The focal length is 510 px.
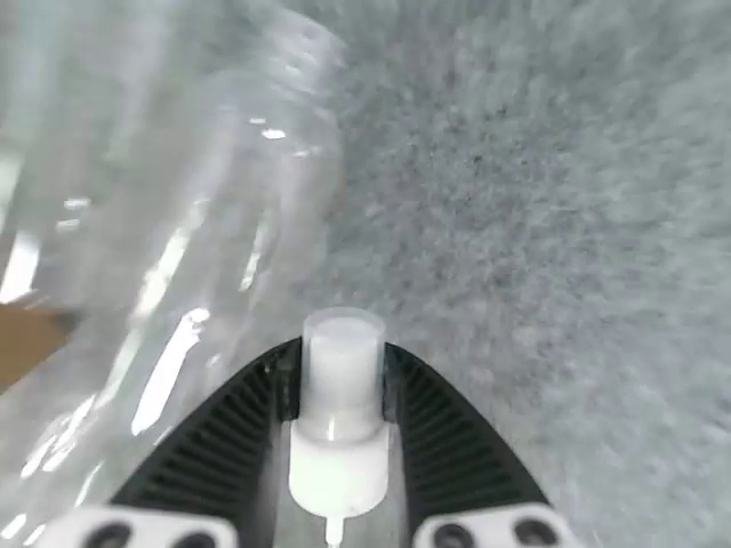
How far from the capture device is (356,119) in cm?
14.6

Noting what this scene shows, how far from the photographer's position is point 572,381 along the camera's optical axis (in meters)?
0.173

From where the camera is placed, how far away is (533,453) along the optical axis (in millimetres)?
183

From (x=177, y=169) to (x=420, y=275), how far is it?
7.9 cm

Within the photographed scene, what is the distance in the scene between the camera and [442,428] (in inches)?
3.97

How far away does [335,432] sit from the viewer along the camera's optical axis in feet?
0.411

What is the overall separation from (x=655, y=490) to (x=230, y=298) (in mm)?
165

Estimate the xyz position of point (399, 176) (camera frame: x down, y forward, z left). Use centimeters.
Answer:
(-2.9, 15.1, -0.7)

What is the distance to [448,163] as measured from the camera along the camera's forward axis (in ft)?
0.492

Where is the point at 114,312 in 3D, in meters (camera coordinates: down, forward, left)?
(0.012, 0.166, 0.084)

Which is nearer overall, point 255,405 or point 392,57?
point 255,405

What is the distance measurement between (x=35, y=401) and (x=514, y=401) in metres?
0.165

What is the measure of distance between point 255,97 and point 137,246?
0.059 metres

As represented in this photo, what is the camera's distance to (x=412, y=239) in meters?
0.158

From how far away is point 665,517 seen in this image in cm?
19.1

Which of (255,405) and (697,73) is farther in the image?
(697,73)

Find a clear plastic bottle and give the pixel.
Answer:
[173, 228]
